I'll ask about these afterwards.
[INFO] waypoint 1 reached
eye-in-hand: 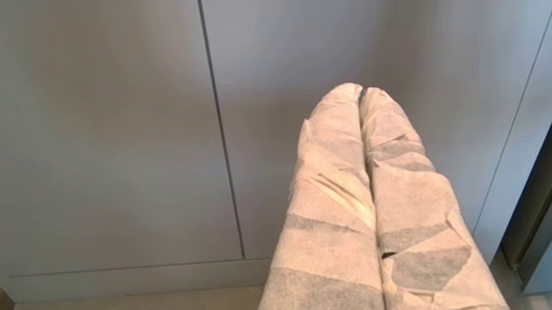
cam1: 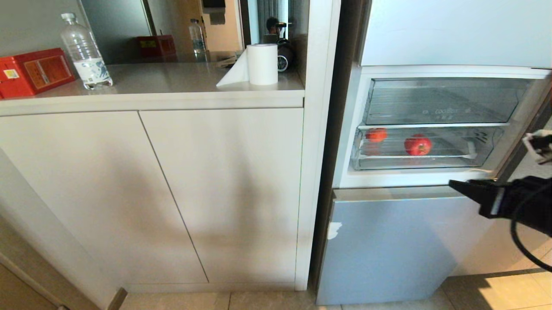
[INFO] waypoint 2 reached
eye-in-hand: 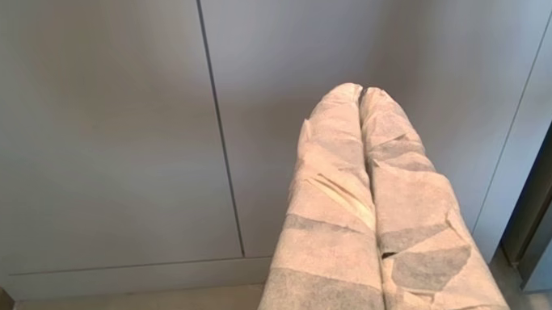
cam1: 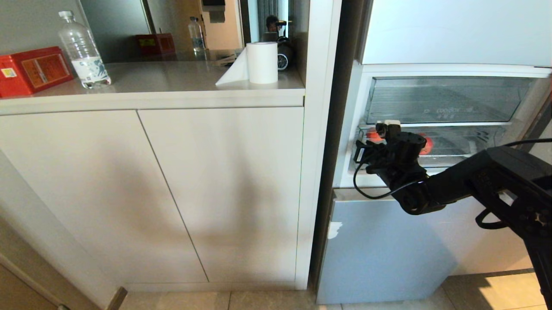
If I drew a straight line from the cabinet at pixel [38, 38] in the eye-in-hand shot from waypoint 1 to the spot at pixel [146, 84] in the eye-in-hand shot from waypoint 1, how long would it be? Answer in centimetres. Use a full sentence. From the cabinet at pixel [38, 38] in the eye-in-hand shot from waypoint 1 to the spot at pixel [146, 84] in the eye-in-hand shot from waypoint 1 it is 13.8 cm.
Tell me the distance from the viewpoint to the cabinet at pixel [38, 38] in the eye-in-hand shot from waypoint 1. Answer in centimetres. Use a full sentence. The picture puts the cabinet at pixel [38, 38] in the eye-in-hand shot from waypoint 1 at a depth of 65.7 cm.
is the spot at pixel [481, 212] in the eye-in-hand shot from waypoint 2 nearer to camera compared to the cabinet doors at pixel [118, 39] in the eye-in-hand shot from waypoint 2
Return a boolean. false
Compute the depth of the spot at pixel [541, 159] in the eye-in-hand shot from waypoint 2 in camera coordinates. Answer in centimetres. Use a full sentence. The spot at pixel [541, 159] in the eye-in-hand shot from waypoint 2 appears at a camera distance of 93.3 cm.
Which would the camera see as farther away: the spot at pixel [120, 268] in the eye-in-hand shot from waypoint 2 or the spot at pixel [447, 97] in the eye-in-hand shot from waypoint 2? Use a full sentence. From the camera's viewpoint, the farther of the spot at pixel [120, 268] in the eye-in-hand shot from waypoint 2 and the spot at pixel [447, 97] in the eye-in-hand shot from waypoint 2 is the spot at pixel [120, 268] in the eye-in-hand shot from waypoint 2.
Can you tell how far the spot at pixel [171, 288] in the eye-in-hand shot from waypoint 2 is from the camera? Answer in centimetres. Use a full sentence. Seen from the camera, the spot at pixel [171, 288] in the eye-in-hand shot from waypoint 2 lies at a depth of 111.2 cm.
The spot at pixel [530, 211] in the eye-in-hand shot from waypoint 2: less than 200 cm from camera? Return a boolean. true
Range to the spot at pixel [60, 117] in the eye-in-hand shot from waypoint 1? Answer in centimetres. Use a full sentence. Along the camera's viewing axis, the spot at pixel [60, 117] in the eye-in-hand shot from waypoint 1 is 75.0 cm out.
